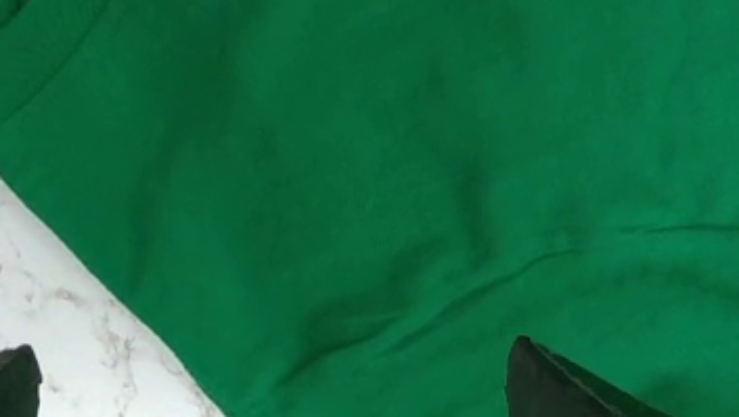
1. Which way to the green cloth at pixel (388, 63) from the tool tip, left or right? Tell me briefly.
Confirmed: right.
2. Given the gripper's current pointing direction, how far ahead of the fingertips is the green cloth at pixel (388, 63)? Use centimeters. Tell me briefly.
10.6 cm.
